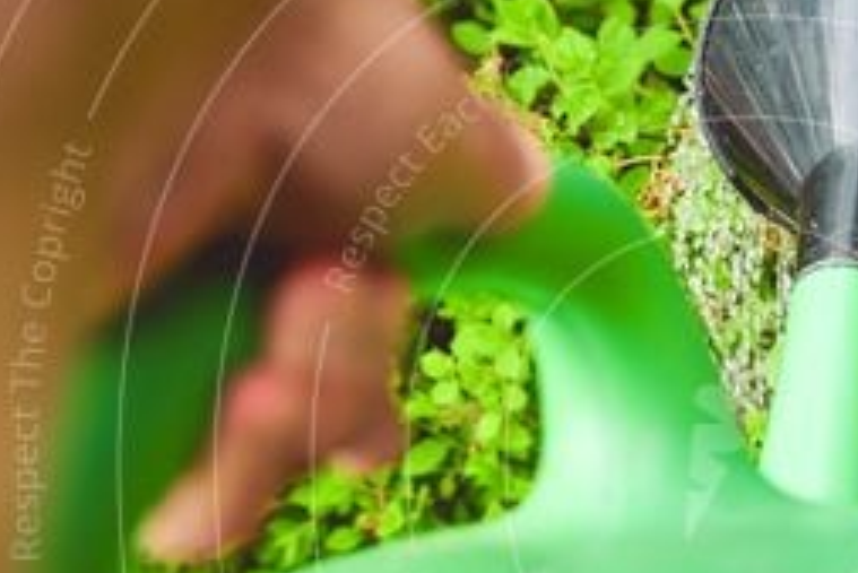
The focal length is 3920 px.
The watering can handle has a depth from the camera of 90.5 cm.
